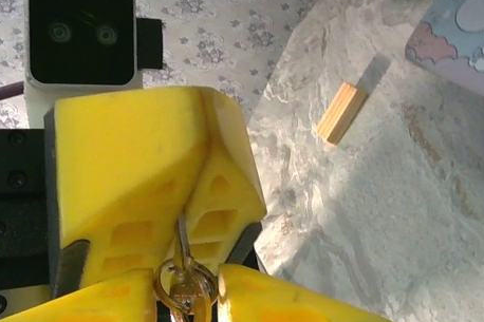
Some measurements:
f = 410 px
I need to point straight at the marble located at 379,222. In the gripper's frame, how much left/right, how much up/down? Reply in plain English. Move the gripper 15.8 cm to the right and 13.5 cm down.
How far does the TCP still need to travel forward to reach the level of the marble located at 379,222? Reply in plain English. About 19.7 cm, forward only.
